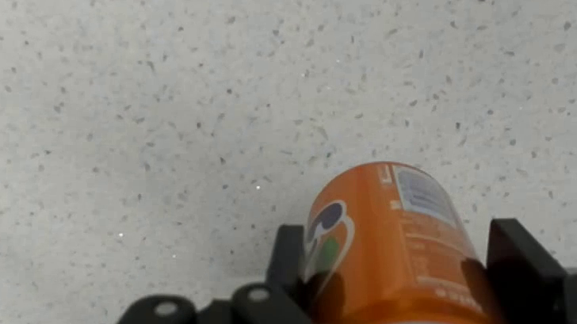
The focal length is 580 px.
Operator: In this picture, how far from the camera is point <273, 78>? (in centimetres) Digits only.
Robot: 24.1
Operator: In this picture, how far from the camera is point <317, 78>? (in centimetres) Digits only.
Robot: 23.9
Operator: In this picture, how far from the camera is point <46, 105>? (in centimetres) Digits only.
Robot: 25.4
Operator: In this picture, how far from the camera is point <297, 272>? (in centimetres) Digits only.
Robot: 13.6
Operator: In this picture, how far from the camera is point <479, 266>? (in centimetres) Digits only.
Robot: 15.3
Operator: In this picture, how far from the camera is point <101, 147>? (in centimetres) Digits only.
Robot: 25.8
